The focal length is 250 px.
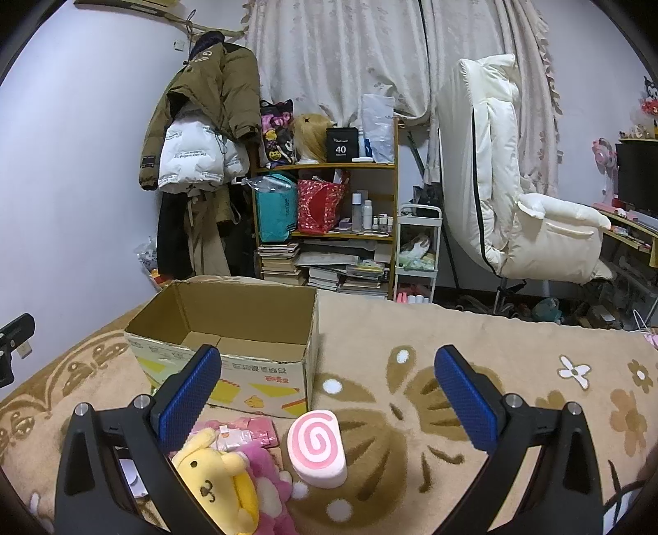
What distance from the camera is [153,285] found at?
3.898ft

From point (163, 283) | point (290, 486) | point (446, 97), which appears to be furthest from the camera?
point (163, 283)

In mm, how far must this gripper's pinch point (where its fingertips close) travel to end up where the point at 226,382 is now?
183

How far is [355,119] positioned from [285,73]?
0.496 m

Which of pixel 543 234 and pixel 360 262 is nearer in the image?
pixel 543 234

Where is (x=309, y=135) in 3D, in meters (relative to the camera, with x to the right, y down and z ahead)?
(-0.086, -0.626, 1.035)

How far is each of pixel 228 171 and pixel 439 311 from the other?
0.984 meters

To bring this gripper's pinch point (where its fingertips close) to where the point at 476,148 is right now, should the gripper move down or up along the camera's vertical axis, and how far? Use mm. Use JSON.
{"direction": "up", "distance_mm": 380}

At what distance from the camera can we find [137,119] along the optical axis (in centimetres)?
86.7

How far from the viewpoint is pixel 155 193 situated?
111.2cm

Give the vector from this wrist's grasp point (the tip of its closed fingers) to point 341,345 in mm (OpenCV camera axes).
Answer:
(22, 83, 282)

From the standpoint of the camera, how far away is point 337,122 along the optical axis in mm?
1075

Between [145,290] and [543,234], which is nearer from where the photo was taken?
[543,234]

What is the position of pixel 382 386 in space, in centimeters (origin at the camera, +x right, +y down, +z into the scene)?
(7.5, 15.7, 32.3)

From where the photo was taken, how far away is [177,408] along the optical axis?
6.3 cm

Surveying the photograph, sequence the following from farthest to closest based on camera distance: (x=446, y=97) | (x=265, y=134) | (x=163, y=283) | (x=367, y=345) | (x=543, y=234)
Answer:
(x=163, y=283), (x=265, y=134), (x=446, y=97), (x=543, y=234), (x=367, y=345)

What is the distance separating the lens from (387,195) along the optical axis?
4.002ft

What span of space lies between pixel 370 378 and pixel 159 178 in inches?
39.53

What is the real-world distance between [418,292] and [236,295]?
1.047 meters

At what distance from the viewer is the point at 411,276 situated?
4.008ft

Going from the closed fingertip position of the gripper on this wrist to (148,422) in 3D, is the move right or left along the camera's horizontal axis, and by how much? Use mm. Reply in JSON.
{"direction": "left", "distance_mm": 55}

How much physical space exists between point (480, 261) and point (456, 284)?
682 mm

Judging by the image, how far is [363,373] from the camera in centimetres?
34.9

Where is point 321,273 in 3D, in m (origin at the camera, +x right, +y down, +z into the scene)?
(-0.034, 0.001, 1.244)

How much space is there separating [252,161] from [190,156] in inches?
13.41

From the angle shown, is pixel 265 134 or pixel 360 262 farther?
pixel 360 262

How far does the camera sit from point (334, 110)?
1090 millimetres
